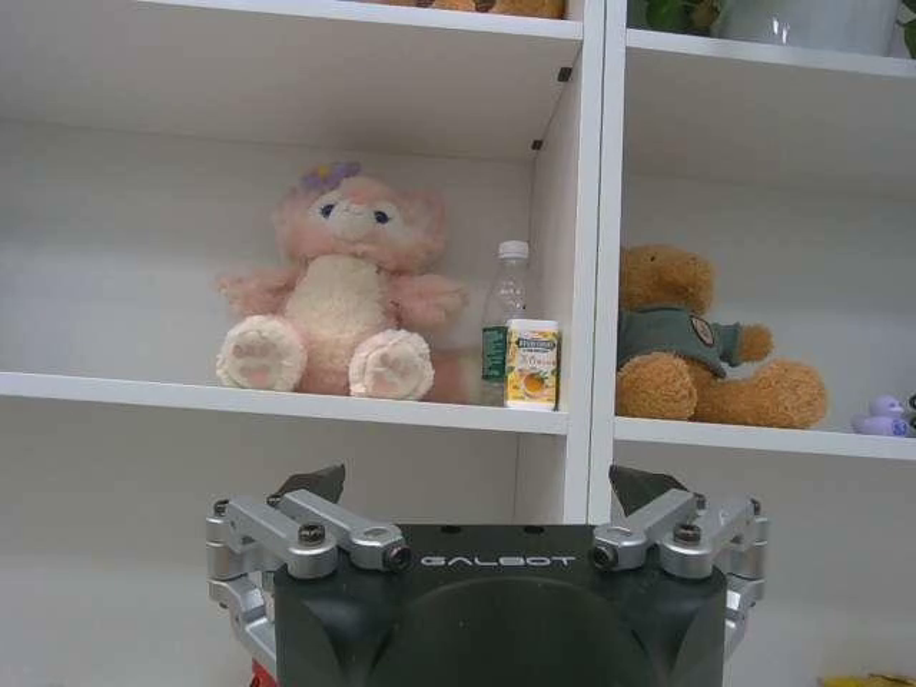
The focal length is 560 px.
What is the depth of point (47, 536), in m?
0.636
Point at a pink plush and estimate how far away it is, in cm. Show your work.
Pixel: (332, 322)
Edge pixels: (250, 274), (460, 285)
Span in pixels = sqrt((460 - 250)**2 + (285 - 274)**2) = 210 px
True span ~ 21.3 cm
Depth = focal length * true span / span in pixels = 560 * 21.3 / 210 = 56.8 cm
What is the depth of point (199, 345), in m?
0.674
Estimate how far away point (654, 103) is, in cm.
57.3
